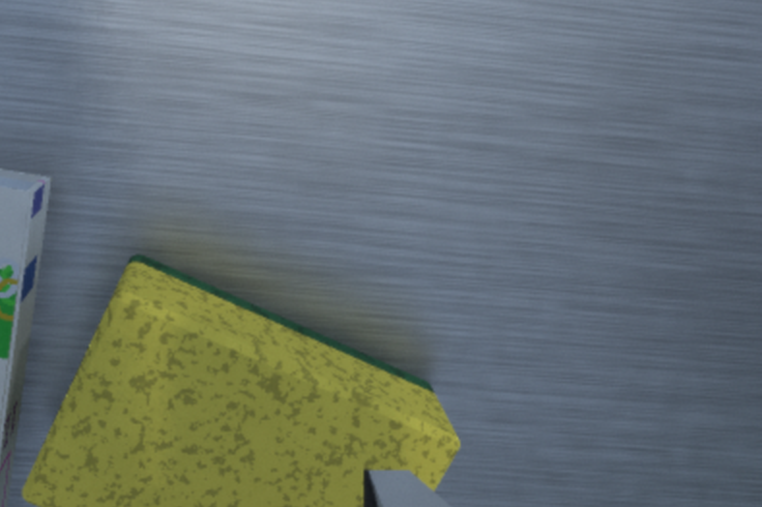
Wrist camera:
The horizontal offset in the image from the tool tip to the sponge is 1.1 cm to the right.
The remaining forward travel before the fingers are even with the sponge is 6.1 cm.
To line the gripper up with point 64,484, it needs to move 3.2 cm to the left.
Along where the gripper points, the separation between its tips and point 64,484 is 6.0 cm.
